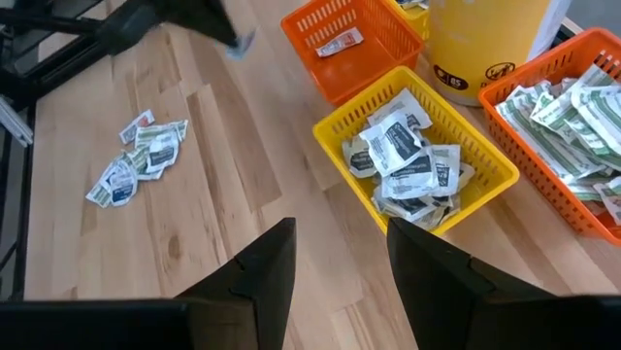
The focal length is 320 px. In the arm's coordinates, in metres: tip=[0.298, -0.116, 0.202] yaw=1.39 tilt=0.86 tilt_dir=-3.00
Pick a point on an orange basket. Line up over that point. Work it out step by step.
Orange basket: pixel (343, 72)
Going straight down, the gripper lands at: (405, 290)
Gap right in the image ≈ -0.045 m
Gap up in the image ≈ 0.262 m
Image right, in the arm's axes = (cos(yaw), sin(yaw)) = (cos(1.39), sin(1.39)) = (0.180, 0.984)
Image up, in the arm's axes = (-sin(yaw), cos(yaw)) = (-0.984, 0.180)
Move = gap right · image right + gap up · image up = -0.045 · (0.180, 0.984) + 0.262 · (-0.984, 0.180) = (-0.266, 0.003) m
Goal = tip + move = (0.298, -0.116) + (-0.266, 0.003) = (0.032, -0.113) m
Length of the move = √((-0.266)² + 0.003²) = 0.266 m
Lined up already (within 0.02 m)? 0.266 ≥ 0.02, so no
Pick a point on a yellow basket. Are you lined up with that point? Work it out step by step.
Yellow basket: pixel (451, 130)
Going straight down, the gripper lands at: (405, 290)
Gap right in the image ≈ 0.061 m
Gap up in the image ≈ 0.134 m
Image right, in the arm's axes = (cos(yaw), sin(yaw)) = (cos(1.39), sin(1.39)) = (0.180, 0.984)
Image up, in the arm's axes = (-sin(yaw), cos(yaw)) = (-0.984, 0.180)
Move = gap right · image right + gap up · image up = 0.061 · (0.180, 0.984) + 0.134 · (-0.984, 0.180) = (-0.121, 0.084) m
Goal = tip + move = (0.298, -0.116) + (-0.121, 0.084) = (0.177, -0.032) m
Length of the move = √((-0.121)² + 0.084²) = 0.147 m
Lined up (within 0.02 m)? 0.147 ≥ 0.02, so no
